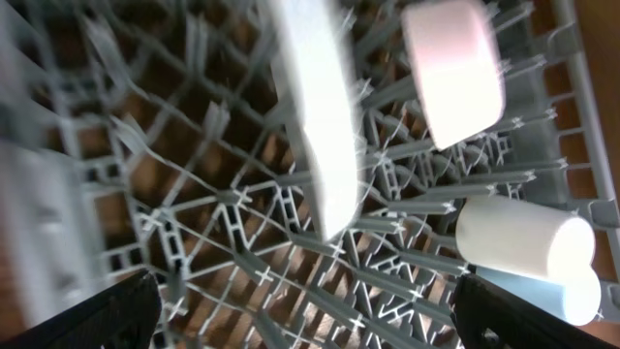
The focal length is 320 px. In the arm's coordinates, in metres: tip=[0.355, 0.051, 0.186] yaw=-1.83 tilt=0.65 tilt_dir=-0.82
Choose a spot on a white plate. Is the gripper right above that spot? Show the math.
White plate: pixel (320, 126)
Where the gripper would land: (224, 235)
Offset right in the image ≈ 0.018 m
Offset up in the image ≈ 0.060 m
Image right, in the arm's axes = (cos(yaw), sin(yaw)) = (cos(-1.83), sin(-1.83)) = (-0.256, -0.967)
Image up, in the arm's axes = (-sin(yaw), cos(yaw)) = (0.967, -0.256)
Move = offset right * image right + offset up * image up = 0.018 * (-0.256, -0.967) + 0.060 * (0.967, -0.256) = (0.053, -0.033) m
New position = tip + move = (0.355, 0.051) + (0.053, -0.033) = (0.408, 0.018) m
Distance to move = sqrt(0.053^2 + (-0.033)^2) = 0.062 m
Lined up (within 0.02 m)? 0.062 >= 0.02, so no
